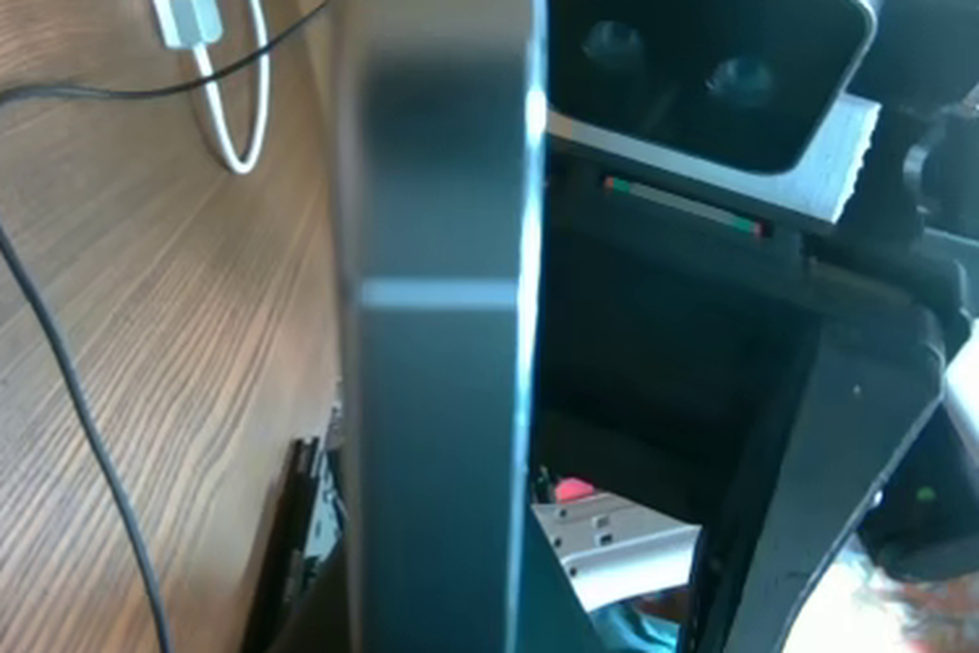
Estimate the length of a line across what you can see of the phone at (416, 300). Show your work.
Real size ≈ 1.2 cm
Edges: (338, 300), (536, 300)
Size in pixels = 536 − 338 = 198 px
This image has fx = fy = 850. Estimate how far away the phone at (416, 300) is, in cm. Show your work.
Distance = focal length × real size ÷ size in pixels = 850 × 1.2 ÷ 198 = 5.2 cm
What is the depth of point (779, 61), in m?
0.107
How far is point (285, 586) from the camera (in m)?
0.555
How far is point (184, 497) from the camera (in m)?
0.441
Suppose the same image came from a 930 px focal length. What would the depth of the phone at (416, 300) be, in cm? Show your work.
Distance = focal length × real size ÷ size in pixels = 930 × 1.2 ÷ 198 = 5.6 cm
